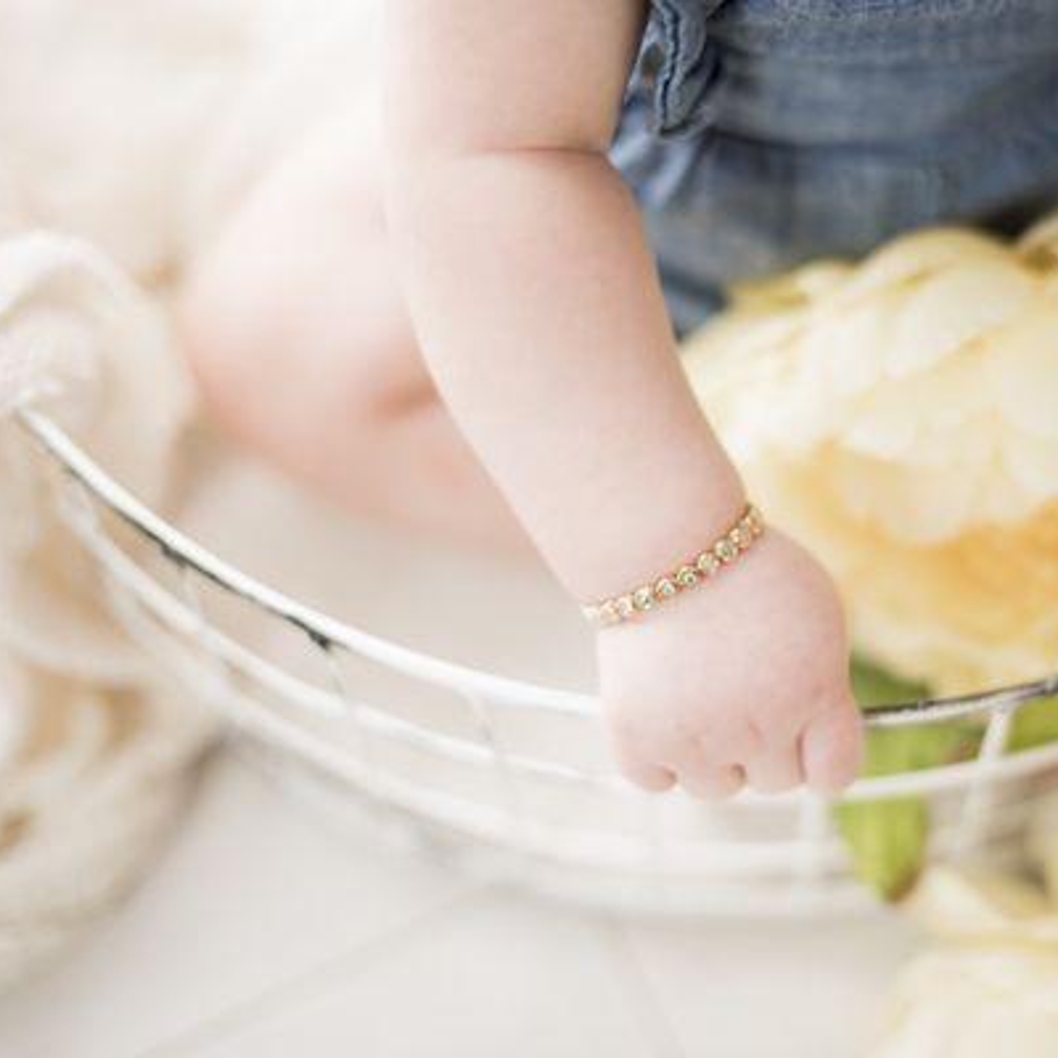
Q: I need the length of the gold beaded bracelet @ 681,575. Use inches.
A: 1.7 inches
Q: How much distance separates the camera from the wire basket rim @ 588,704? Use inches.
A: 20.7 inches
